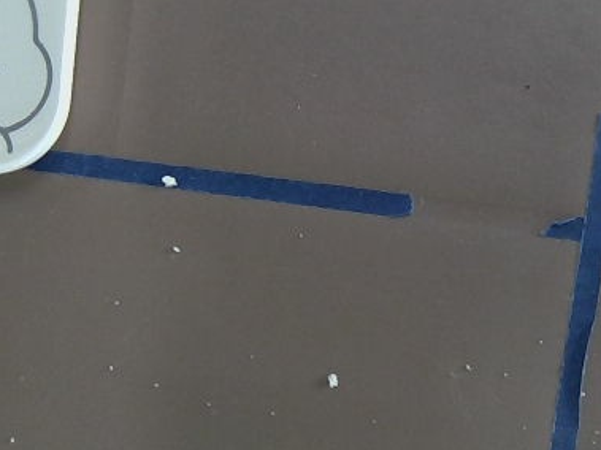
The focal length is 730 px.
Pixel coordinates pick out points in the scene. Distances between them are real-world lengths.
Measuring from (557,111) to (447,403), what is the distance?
12.3cm

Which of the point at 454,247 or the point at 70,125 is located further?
the point at 70,125

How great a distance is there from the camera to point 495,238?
0.284m

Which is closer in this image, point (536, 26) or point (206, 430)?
point (536, 26)

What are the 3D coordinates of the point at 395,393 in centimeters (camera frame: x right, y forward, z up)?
(3.8, 29.1, -6.8)

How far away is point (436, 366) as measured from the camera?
28.8 centimetres

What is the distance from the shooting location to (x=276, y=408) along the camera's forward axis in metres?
0.300

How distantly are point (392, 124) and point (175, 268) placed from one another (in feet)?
0.352

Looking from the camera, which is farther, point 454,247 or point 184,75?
point 184,75

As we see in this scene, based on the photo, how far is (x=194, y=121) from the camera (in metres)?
0.307

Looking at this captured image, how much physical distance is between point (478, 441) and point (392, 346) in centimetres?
5.1

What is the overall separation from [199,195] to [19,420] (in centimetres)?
12.4

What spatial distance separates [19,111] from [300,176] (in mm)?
123

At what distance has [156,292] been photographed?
0.310 meters

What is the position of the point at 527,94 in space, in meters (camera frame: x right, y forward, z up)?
(0.089, 0.283, 0.051)

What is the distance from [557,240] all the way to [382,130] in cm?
8.1

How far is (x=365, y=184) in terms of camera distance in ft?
0.965

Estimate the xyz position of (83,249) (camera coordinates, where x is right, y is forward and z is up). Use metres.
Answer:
(-0.091, 0.316, -0.010)

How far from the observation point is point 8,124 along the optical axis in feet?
1.051

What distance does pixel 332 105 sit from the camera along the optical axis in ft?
0.974

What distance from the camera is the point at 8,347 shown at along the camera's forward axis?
1.055 feet
